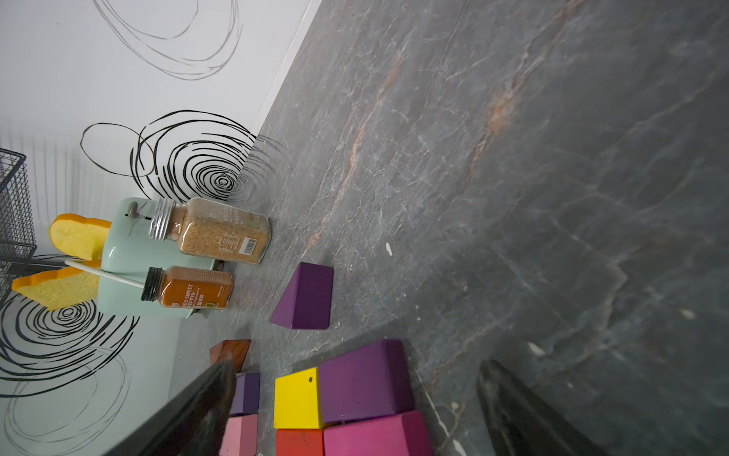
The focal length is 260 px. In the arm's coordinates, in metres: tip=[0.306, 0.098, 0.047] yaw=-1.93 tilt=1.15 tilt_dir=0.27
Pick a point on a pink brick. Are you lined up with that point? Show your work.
Pink brick: at (393, 436)
Spot straight below the gripper: (428, 365)
Offset right in the picture ≈ -0.010 m
Offset up in the picture ≈ -0.025 m
Picture right, in the arm's axes = (cos(yaw), sin(yaw)) = (cos(-1.93), sin(-1.93)) = (-0.352, -0.936)
Picture up, in the arm's axes = (-sin(yaw), cos(yaw)) = (0.936, -0.352)
Move = offset right · picture right + offset up · picture up = -0.010 · (-0.352, -0.936) + (-0.025) · (0.936, -0.352) = (-0.020, 0.018) m
Target = tip + move = (0.306, 0.098) + (-0.020, 0.018) = (0.286, 0.116) m
Length of the move = √((-0.020)² + 0.018²) = 0.027 m
Lined up (within 0.02 m)? 0.027 ≥ 0.02, so no
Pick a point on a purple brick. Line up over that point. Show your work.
Purple brick: at (365, 390)
Spot straight below the gripper: (428, 365)
Offset right in the picture ≈ -0.027 m
Offset up in the picture ≈ -0.011 m
Picture right, in the arm's axes = (cos(yaw), sin(yaw)) = (cos(-1.93), sin(-1.93)) = (-0.352, -0.936)
Picture up, in the arm's axes = (-sin(yaw), cos(yaw)) = (0.936, -0.352)
Move = offset right · picture right + offset up · picture up = -0.027 · (-0.352, -0.936) + (-0.011) · (0.936, -0.352) = (-0.001, 0.029) m
Target = tip + move = (0.306, 0.098) + (-0.001, 0.029) = (0.305, 0.127) m
Length of the move = √((-0.001)² + 0.029²) = 0.029 m
Lined up already (within 0.02 m)? 0.029 ≥ 0.02, so no
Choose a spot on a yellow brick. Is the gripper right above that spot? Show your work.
Yellow brick: at (297, 409)
Spot straight below the gripper: (428, 365)
Offset right in the picture ≈ -0.093 m
Offset up in the picture ≈ -0.031 m
Picture right, in the arm's axes = (cos(yaw), sin(yaw)) = (cos(-1.93), sin(-1.93)) = (-0.352, -0.936)
Picture up, in the arm's axes = (-sin(yaw), cos(yaw)) = (0.936, -0.352)
Move = offset right · picture right + offset up · picture up = -0.093 · (-0.352, -0.936) + (-0.031) · (0.936, -0.352) = (0.004, 0.098) m
Target = tip + move = (0.306, 0.098) + (0.004, 0.098) = (0.310, 0.196) m
Length of the move = √(0.004² + 0.098²) = 0.098 m
Lined up (within 0.02 m)? 0.098 ≥ 0.02, so no
